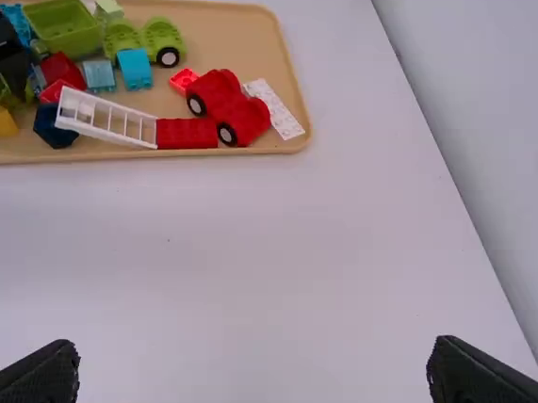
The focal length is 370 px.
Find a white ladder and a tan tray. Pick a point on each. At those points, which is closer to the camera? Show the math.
White ladder: at (84, 111), depth ~ 37.0 cm
Tan tray: at (238, 38), depth ~ 50.7 cm
Depths: 37.0 < 50.7
Answer: white ladder
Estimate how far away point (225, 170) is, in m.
0.405
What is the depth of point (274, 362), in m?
0.319
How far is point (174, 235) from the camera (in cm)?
35.8
